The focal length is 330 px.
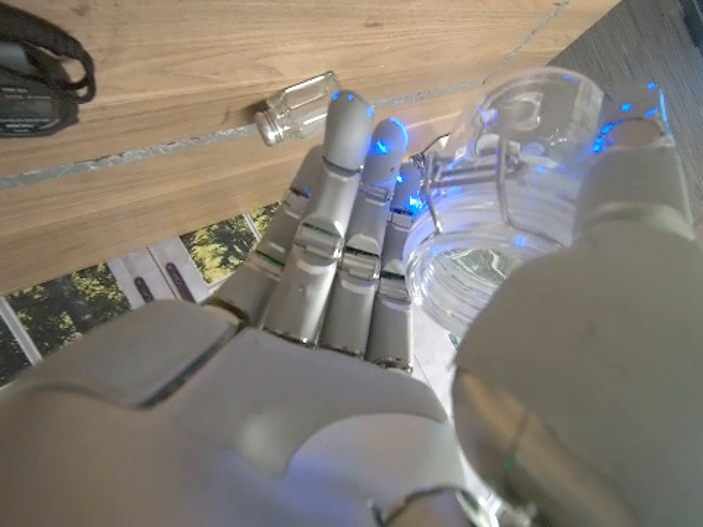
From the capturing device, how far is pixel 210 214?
575 millimetres

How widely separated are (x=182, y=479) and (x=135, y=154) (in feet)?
1.227

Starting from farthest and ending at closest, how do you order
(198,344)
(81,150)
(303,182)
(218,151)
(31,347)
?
(31,347) > (218,151) > (81,150) > (303,182) > (198,344)

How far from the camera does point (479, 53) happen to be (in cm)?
53.1

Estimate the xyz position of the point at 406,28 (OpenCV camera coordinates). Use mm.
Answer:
(65, -246, 376)

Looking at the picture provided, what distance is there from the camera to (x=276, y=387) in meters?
0.066

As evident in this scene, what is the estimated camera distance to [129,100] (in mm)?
291

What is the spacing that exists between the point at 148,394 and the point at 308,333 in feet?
0.129

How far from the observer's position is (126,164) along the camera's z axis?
361 mm

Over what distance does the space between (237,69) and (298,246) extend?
0.902 ft

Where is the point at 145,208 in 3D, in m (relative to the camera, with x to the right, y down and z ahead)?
(-0.258, -0.063, 0.459)

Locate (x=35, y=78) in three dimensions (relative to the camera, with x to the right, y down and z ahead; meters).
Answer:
(-0.177, -0.097, 0.216)

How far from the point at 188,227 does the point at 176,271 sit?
0.069 meters

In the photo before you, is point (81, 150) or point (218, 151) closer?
point (81, 150)

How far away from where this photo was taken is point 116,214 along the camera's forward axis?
0.438 meters

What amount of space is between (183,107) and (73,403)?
0.326m

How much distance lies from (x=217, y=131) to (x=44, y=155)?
14.0cm

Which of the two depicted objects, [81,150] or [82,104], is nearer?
[82,104]

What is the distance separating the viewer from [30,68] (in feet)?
0.691

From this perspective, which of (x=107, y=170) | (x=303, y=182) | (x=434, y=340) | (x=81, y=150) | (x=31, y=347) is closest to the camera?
(x=303, y=182)

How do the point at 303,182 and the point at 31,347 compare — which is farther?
the point at 31,347

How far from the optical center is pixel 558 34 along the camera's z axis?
2.058 ft

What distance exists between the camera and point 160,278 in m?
0.568
